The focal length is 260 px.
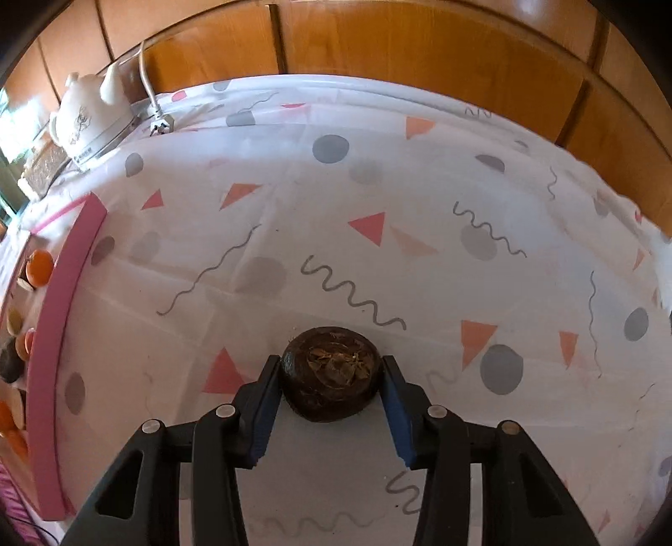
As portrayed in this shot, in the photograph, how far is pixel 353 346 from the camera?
4.30 inches

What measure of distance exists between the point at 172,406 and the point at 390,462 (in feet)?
0.383

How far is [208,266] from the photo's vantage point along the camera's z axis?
0.152 meters

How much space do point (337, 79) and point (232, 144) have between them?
162 mm

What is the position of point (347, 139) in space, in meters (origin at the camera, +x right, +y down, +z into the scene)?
(0.014, -0.130, 0.192)

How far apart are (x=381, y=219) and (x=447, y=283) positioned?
6.1cm

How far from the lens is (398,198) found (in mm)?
176

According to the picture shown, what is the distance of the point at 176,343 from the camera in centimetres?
12.8

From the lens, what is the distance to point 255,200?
177mm

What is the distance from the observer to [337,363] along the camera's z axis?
0.104 meters

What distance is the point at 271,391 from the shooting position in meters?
0.093

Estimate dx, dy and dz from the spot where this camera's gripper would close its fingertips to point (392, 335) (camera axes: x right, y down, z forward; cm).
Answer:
(3.1, -1.4, 0.2)

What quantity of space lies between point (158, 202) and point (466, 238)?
0.819ft

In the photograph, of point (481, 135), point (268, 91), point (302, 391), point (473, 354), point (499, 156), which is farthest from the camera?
point (268, 91)

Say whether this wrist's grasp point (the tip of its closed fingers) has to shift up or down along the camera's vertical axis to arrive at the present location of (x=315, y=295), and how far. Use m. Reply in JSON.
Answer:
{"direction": "up", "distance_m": 0.035}

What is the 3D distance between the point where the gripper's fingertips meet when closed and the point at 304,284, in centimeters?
4.8

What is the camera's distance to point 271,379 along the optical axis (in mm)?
98

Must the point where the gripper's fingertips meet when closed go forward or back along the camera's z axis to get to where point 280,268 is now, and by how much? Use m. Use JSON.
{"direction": "forward", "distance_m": 0.022}

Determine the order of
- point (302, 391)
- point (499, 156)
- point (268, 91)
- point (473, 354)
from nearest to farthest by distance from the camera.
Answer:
1. point (302, 391)
2. point (473, 354)
3. point (499, 156)
4. point (268, 91)

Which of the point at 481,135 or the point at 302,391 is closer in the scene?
the point at 302,391

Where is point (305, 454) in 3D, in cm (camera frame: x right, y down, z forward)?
(-1.2, 7.6, 10.4)

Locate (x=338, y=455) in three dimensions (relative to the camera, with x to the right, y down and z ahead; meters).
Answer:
(0.003, 0.076, 0.104)

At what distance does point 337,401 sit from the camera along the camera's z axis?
0.323 feet

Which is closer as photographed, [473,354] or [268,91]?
[473,354]

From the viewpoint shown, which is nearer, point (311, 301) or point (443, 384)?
point (443, 384)

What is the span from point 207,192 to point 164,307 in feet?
0.332

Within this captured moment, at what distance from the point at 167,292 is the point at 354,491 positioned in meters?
0.157
